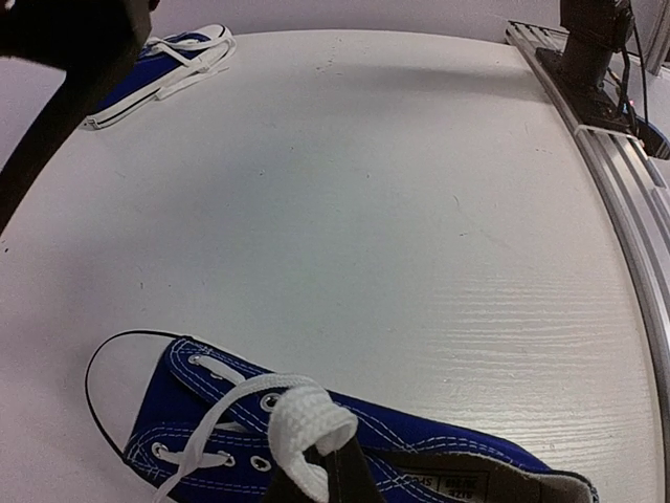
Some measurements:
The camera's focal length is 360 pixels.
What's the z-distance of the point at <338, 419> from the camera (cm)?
Approximately 8.3 cm
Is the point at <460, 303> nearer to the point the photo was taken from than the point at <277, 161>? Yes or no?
Yes
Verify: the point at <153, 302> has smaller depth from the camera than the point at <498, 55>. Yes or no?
Yes
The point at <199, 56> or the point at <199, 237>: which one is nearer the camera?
The point at <199, 237>
